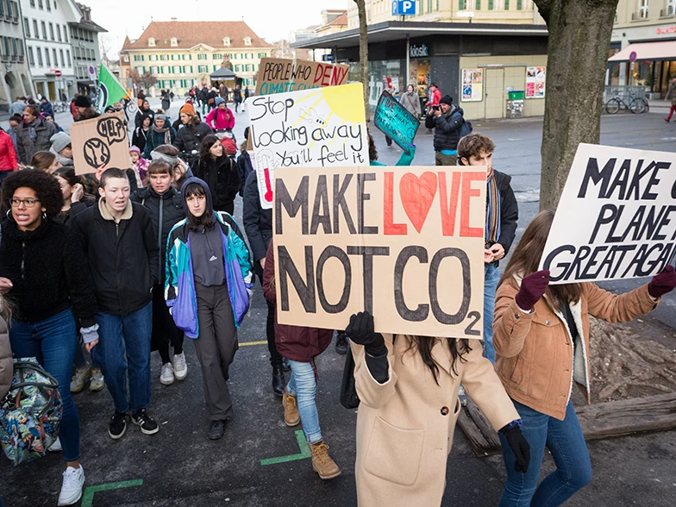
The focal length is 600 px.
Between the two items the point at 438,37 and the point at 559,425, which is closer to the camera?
the point at 559,425

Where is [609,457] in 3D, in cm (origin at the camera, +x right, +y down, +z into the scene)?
(181, 136, 396)

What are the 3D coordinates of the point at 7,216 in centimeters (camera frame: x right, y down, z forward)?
(-204, -23, 379)

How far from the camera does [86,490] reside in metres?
3.91

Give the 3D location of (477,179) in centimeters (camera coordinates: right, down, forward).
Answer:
(57, -30, 244)

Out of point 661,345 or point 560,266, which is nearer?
point 560,266

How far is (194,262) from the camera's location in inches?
171

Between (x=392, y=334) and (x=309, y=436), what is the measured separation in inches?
60.6

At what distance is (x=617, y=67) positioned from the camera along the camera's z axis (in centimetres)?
3866

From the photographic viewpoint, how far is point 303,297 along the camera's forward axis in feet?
9.01

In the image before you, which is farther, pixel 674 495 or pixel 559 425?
pixel 674 495

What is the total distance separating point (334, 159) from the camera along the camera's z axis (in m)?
4.66

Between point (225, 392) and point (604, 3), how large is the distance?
4325 mm

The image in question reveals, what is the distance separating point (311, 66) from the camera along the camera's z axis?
6873mm

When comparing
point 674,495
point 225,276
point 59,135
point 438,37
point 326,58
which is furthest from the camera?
point 326,58

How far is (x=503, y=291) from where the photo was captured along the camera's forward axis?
2909 millimetres

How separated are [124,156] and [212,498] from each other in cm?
370

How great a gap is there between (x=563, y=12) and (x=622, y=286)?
11.9 feet

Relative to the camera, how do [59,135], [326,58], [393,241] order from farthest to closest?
[326,58], [59,135], [393,241]

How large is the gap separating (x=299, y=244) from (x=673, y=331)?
15.2ft

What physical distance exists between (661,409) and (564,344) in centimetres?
205

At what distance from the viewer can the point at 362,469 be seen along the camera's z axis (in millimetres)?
2676

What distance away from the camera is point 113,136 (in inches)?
237
